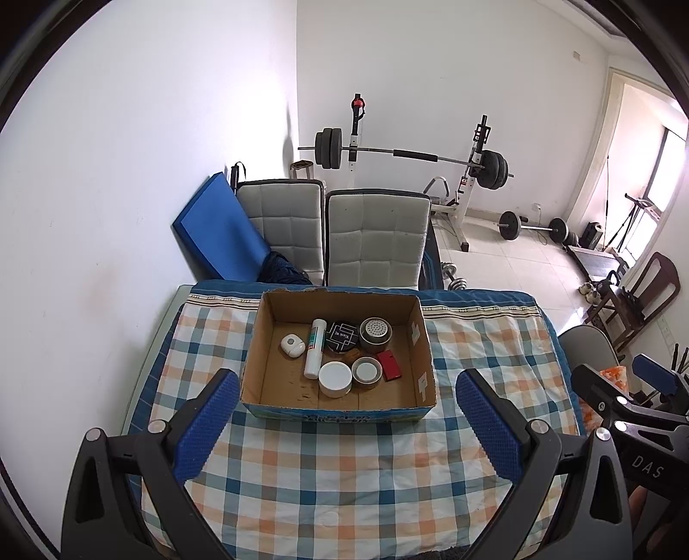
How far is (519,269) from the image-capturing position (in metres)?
1.96

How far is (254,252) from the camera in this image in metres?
1.04

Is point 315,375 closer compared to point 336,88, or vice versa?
point 315,375

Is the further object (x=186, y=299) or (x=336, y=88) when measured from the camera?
(x=336, y=88)

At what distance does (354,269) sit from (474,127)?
6.012 feet

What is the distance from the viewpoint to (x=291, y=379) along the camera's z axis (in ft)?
1.74

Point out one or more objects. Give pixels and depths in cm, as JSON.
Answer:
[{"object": "metal perforated cup", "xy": [376, 334], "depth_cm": 55.2}, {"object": "red case", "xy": [389, 364], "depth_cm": 56.0}, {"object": "black patterned tin", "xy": [342, 337], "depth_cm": 58.4}, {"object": "small white oval case", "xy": [293, 346], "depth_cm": 56.4}, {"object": "silver-lidded tin", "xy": [367, 373], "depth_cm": 52.9}, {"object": "white tube", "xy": [315, 348], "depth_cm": 55.4}]

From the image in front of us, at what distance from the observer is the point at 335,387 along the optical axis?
492 mm

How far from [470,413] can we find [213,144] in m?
1.07

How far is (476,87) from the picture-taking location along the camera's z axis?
148.1 centimetres

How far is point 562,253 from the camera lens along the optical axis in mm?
2211

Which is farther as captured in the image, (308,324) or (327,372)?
(308,324)

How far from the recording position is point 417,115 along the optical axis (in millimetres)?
1770

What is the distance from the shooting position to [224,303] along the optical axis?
657 millimetres

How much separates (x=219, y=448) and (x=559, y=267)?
2.95m

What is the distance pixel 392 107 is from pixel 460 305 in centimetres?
186.7

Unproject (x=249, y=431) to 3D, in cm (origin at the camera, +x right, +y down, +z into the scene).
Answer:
(-19.3, 27.5, 44.9)

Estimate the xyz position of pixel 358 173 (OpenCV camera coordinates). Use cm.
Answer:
(10.4, -106.7, 219.5)
